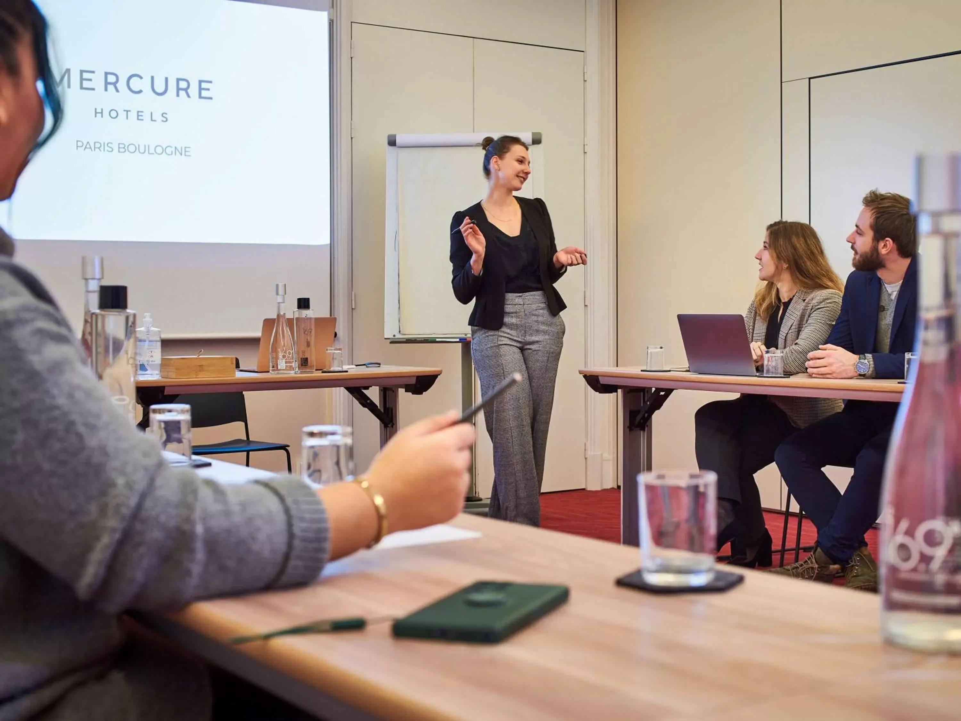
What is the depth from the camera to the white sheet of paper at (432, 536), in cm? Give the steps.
Opposite edges: (370, 550), (481, 536)
Actual size across the line of sight ≈ 11.4 cm
Size in the image = √((481 - 370)² + (550 - 536)²) = 112 px
Focal length ≈ 1020 px
Distance from the camera = focal length · actual size / size in the image = 1020 · 11.4 / 112 = 103.8 cm
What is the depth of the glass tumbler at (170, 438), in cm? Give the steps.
Opposite edges: (174, 403), (174, 465)
Actual size across the line of sight ≈ 8.4 cm
Size in the image = 465 - 403 = 62 px
Distance from the camera = focal length · actual size / size in the image = 1020 · 8.4 / 62 = 138.2 cm
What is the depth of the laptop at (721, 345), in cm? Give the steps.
Opposite edges: (683, 344), (750, 345)
Actual size across the line of sight ≈ 21.2 cm
Size in the image = √((750 - 683)² + (345 - 344)²) = 67 px
Distance from the camera = focal length · actual size / size in the image = 1020 · 21.2 / 67 = 322.7 cm
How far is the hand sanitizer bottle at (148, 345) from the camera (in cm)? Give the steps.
Opposite edges: (148, 312), (148, 379)
Actual size across the line of sight ≈ 23.4 cm
Size in the image = 379 - 312 = 67 px
Distance from the camera = focal length · actual size / size in the image = 1020 · 23.4 / 67 = 356.2 cm
